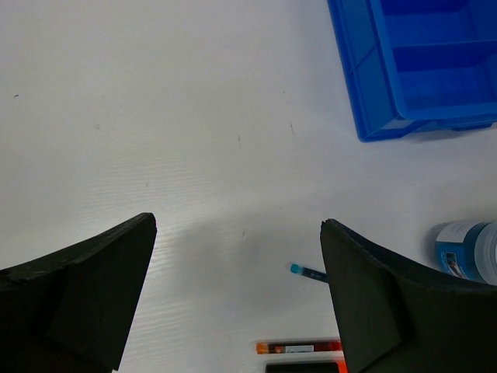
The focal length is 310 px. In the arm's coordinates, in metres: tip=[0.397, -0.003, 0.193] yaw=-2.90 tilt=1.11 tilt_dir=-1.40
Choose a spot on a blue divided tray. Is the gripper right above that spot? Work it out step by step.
Blue divided tray: pixel (420, 57)
Going straight down, the gripper lands at: (219, 242)
Offset right in the image ≈ 0.230 m
Offset up in the image ≈ 0.216 m
Image right, in the arm's axes = (cos(yaw), sin(yaw)) = (cos(-2.90), sin(-2.90)) = (-0.971, -0.239)
Image up, in the arm's axes = (-sin(yaw), cos(yaw)) = (0.239, -0.971)
Move = offset right · image right + offset up · image up = 0.230 · (-0.971, -0.239) + 0.216 · (0.239, -0.971) = (-0.172, -0.265) m
Goal = tip + move = (0.397, -0.003) + (-0.172, -0.265) = (0.225, -0.268) m
Length of the move = √((-0.172)² + (-0.265)²) = 0.316 m
Lined up (within 0.02 m)? 0.316 ≥ 0.02, so no
